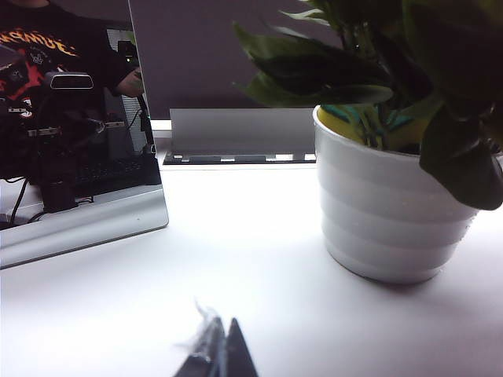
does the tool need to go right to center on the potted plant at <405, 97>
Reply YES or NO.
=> YES
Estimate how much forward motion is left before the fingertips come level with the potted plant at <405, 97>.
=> About 5.1 inches along the axis.
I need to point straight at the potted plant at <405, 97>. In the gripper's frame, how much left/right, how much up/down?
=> Shift 3.5 inches to the right and 1.1 inches up.
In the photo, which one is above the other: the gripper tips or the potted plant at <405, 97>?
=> In the photo, the potted plant at <405, 97> is above the gripper tips.
